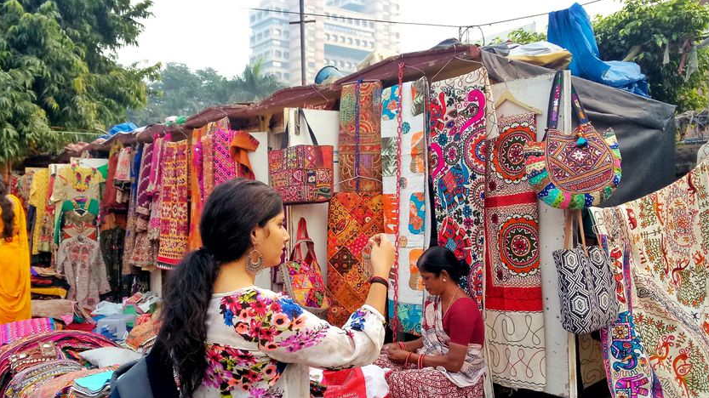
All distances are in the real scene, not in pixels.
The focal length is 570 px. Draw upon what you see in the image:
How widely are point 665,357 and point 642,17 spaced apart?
231 inches

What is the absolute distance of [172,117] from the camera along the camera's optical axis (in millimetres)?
6314

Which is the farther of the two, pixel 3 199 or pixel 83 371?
pixel 3 199

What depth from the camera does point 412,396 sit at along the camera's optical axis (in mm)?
3167

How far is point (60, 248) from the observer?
6.65 m

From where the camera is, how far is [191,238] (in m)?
5.13

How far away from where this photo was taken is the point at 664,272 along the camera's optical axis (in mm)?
3519

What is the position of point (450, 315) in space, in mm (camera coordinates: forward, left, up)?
(3069, -512, -625)

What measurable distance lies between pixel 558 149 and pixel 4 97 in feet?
30.1

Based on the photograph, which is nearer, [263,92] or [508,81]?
[508,81]

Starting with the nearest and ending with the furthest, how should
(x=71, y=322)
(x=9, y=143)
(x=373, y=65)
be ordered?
(x=373, y=65) → (x=71, y=322) → (x=9, y=143)

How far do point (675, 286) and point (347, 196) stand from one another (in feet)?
6.87

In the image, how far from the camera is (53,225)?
23.4 feet

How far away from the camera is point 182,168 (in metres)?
5.27

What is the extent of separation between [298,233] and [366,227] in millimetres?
525

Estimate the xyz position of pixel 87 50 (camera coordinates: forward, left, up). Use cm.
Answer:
(1229, 583, 324)

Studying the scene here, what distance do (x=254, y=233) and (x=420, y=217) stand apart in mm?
1904

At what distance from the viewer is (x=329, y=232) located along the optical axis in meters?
3.86

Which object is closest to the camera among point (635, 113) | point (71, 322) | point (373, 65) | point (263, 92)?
point (373, 65)

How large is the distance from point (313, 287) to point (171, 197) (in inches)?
88.4

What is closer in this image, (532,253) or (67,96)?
(532,253)

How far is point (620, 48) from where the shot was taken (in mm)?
8138

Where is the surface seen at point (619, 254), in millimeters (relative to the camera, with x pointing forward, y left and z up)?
(3088, -1401, -296)
